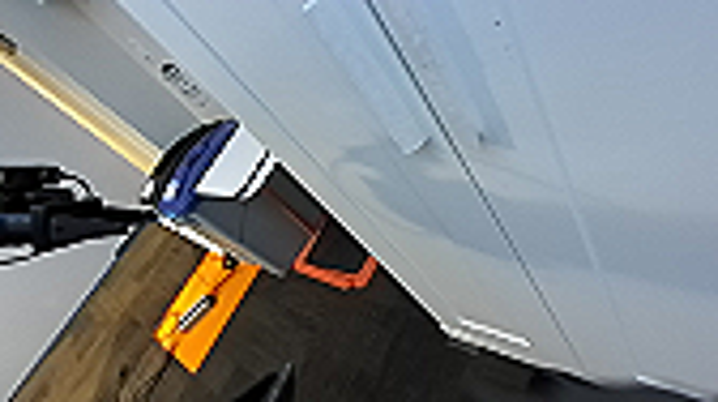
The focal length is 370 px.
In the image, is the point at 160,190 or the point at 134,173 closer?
the point at 160,190

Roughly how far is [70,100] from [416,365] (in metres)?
1.922

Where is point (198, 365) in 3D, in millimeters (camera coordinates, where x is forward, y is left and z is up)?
(1752, 707, -760)

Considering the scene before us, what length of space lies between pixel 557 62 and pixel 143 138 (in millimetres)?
1895

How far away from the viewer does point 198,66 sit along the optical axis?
1.856ft

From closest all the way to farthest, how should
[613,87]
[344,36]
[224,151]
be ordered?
[613,87] → [344,36] → [224,151]

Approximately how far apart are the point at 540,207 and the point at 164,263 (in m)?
2.591

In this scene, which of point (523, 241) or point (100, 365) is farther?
point (100, 365)

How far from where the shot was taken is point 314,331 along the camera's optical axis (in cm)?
148.5

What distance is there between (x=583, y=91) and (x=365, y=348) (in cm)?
118.1

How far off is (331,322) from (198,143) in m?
0.952

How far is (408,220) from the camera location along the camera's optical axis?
2.160 ft

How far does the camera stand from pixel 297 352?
1473mm

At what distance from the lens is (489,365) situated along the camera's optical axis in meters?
1.065

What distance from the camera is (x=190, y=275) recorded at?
7.354 feet

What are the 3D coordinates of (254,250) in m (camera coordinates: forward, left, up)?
(1.626, 0.411, -0.199)

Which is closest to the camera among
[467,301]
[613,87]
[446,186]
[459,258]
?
[613,87]

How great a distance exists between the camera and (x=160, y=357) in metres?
1.930

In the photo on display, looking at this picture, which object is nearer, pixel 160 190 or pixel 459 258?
pixel 459 258

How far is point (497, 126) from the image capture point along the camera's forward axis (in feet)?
1.241

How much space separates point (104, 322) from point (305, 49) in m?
2.801

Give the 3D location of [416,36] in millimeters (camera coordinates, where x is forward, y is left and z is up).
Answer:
(310, -57, 140)

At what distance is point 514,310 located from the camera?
2.510ft
